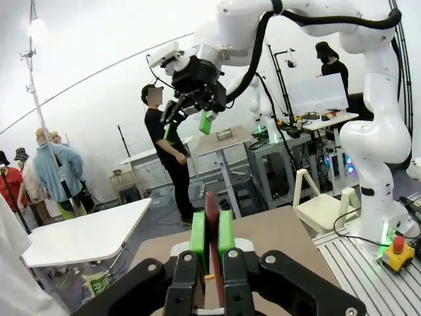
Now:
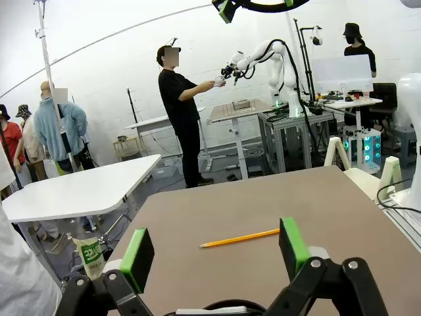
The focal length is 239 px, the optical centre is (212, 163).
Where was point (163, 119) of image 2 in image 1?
[154, 152]
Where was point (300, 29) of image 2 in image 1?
[274, 55]
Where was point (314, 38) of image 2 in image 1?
[288, 61]
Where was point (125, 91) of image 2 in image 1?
[116, 127]
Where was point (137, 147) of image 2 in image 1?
[133, 180]
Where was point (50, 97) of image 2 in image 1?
[46, 143]
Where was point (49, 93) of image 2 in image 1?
[45, 139]
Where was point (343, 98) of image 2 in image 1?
[320, 117]
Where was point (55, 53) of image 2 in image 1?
[45, 93]
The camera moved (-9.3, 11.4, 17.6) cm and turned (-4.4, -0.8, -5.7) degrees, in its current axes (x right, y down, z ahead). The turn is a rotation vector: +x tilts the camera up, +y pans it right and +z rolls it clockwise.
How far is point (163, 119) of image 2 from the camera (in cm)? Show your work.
Same point in image 1: (154, 152)
Lens distortion: small
Without the rotation = (154, 152) rotated by (4.4, 0.8, 5.7) degrees = (159, 128)
Disparity in y = 128 - 119 = 9 px, too small to triangulate
Depth by eye ≈ 336.0 cm
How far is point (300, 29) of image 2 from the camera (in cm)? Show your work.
Same point in image 1: (274, 55)
Lens distortion: too large to triangulate
Depth by eye ≈ 231.3 cm
